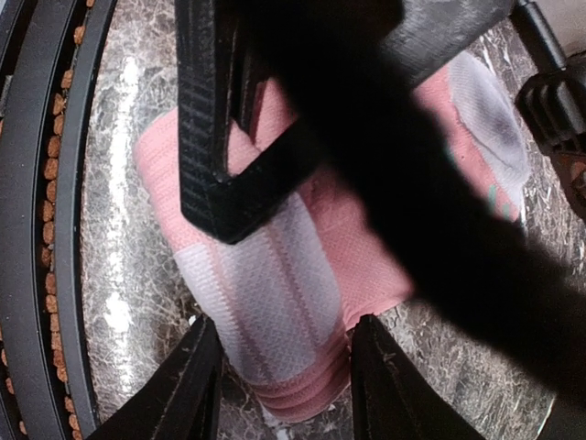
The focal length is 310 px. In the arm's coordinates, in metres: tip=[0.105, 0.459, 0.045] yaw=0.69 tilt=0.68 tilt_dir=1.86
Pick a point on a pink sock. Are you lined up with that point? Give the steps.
Pink sock: pixel (284, 292)
Spot straight below the gripper: (288, 332)
Offset right in the picture ≈ -0.003 m
Offset up in the picture ≈ 0.013 m
Picture right, in the arm's axes = (cos(yaw), sin(yaw)) = (cos(0.69), sin(0.69)) = (0.771, 0.637)
Picture up, in the arm's axes = (-sin(yaw), cos(yaw)) = (-0.637, 0.771)
Move = offset right × picture right + offset up × picture up = -0.003 × (0.771, 0.637) + 0.013 × (-0.637, 0.771) = (-0.011, 0.008) m
Target = tip + move = (0.105, 0.459) + (-0.011, 0.008) = (0.094, 0.467) m
Distance to move = √((-0.011)² + 0.008²) = 0.014 m
Lined up (within 0.02 m)? 0.014 < 0.02, so yes
